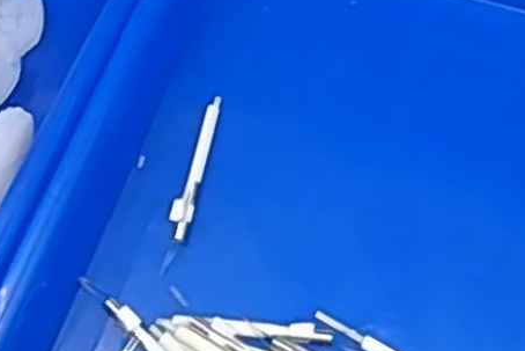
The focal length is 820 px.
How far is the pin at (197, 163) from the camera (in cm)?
31.3
